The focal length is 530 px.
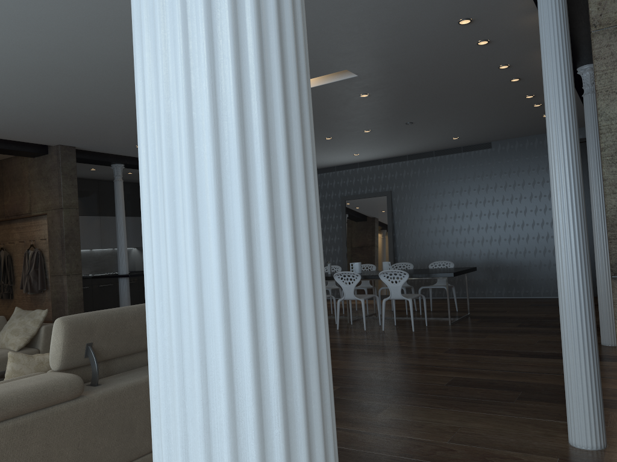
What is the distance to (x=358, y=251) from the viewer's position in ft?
38.1

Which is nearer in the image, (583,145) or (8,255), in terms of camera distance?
(8,255)

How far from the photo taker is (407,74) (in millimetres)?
5780

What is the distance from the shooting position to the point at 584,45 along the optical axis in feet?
16.1

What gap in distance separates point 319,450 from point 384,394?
3.95m

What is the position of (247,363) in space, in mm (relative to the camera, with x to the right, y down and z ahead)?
(-50, 109, 439)

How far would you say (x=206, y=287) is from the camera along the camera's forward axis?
444 mm

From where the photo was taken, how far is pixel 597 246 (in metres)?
5.51

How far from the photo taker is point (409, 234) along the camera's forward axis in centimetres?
1113

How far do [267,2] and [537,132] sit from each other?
1017cm

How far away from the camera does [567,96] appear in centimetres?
298

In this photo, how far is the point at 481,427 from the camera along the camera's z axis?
3.36 meters

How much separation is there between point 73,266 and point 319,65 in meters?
5.11

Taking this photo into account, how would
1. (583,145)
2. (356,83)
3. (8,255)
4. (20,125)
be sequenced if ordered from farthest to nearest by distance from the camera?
(583,145)
(8,255)
(20,125)
(356,83)

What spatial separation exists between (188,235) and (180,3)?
20 centimetres

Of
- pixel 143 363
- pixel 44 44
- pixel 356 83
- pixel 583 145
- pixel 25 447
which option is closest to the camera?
pixel 25 447

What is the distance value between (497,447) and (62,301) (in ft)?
22.7

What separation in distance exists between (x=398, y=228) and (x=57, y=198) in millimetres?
6532

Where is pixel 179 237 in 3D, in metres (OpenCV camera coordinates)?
(-0.11, 0.01, 0.45)

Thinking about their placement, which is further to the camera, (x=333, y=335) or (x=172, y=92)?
(x=333, y=335)

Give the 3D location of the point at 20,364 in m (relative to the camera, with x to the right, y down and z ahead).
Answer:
(-1.38, 0.64, 2.56)

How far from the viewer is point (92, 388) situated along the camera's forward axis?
2561mm

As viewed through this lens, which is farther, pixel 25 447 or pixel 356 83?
pixel 356 83
